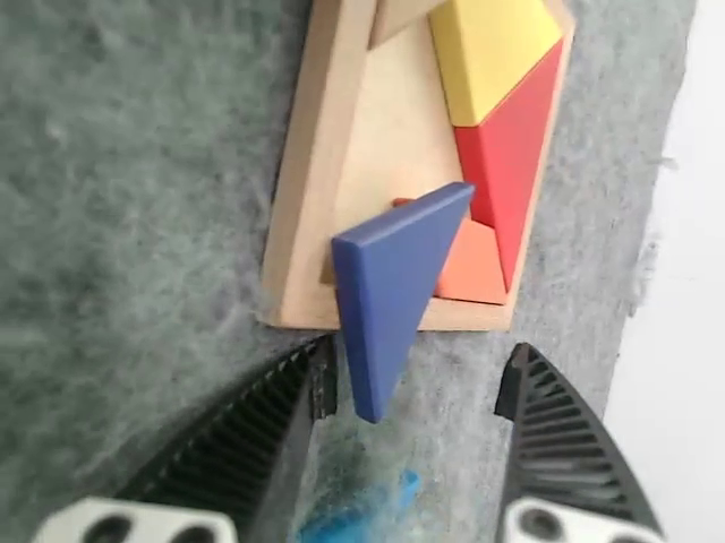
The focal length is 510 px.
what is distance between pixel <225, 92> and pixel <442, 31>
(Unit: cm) Approximately 6.8 cm.
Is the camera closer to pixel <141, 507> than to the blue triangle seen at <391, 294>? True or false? True.
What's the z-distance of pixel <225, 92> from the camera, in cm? Its depth is about 9.4 cm.
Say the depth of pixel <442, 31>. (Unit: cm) It's 13.5 cm away.
